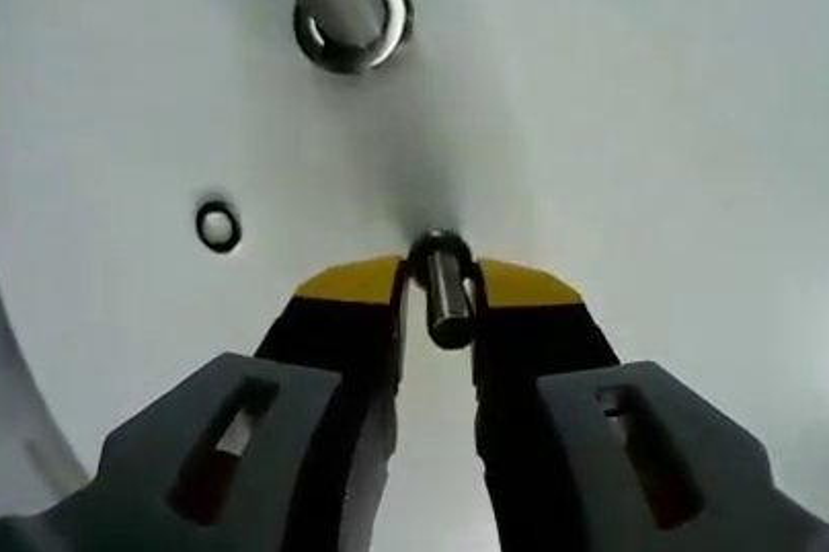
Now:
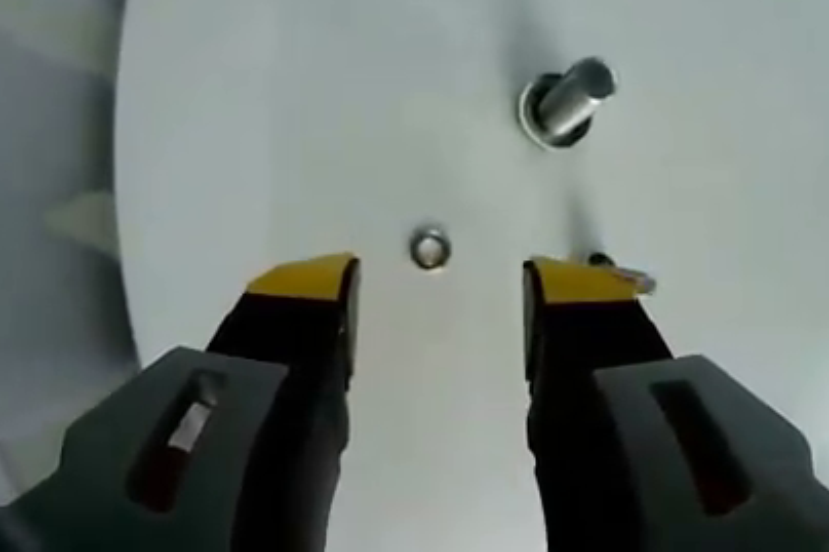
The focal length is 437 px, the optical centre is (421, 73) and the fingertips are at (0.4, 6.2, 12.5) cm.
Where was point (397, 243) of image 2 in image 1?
[182, 217]
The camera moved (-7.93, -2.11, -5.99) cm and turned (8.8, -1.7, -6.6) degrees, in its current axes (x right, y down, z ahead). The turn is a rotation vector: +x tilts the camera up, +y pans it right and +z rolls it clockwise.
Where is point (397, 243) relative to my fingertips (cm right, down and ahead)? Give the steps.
Same point in image 1: (182, 217)
Lens distortion: too large to triangulate
Depth ≈ 18.9 cm
Right of the camera ≈ -1.1 cm
Down from the camera ≈ 7.8 cm
Offset = (right, down, depth) - fingertips = (-1.1, 7.8, 18.9) - (0.4, 6.2, 12.5) = (-1.5, 1.6, 6.4) cm
Would the fingertips close on that exact spot? no
